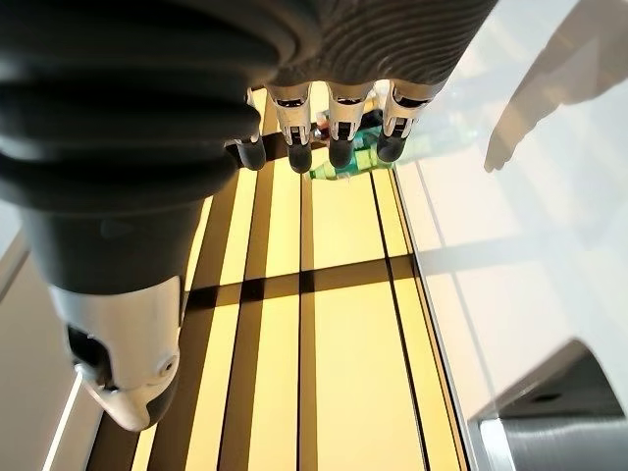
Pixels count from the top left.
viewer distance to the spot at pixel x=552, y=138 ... 123 millimeters
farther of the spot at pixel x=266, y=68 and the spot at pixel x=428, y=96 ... the spot at pixel x=428, y=96
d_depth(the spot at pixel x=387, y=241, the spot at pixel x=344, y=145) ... 699 millimeters
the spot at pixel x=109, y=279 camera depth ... 69 millimeters
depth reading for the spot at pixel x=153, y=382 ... 93 millimeters
